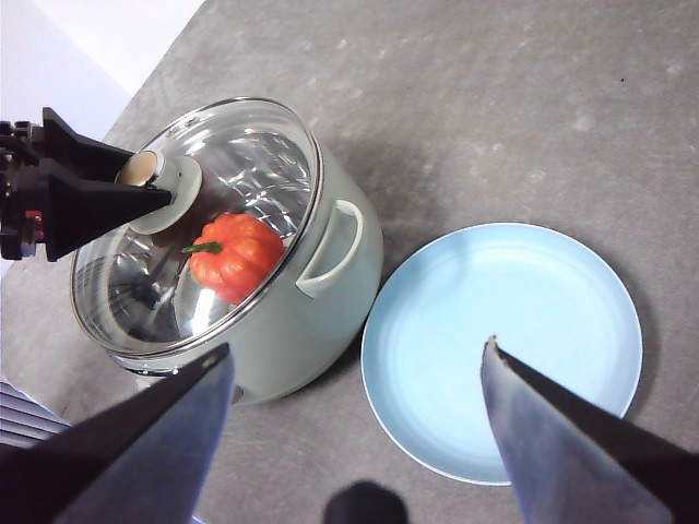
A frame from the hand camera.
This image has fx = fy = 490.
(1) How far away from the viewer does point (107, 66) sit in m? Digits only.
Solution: 1.46
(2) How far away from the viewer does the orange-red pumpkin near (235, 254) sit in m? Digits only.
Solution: 0.41
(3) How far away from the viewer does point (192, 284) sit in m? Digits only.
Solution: 0.47
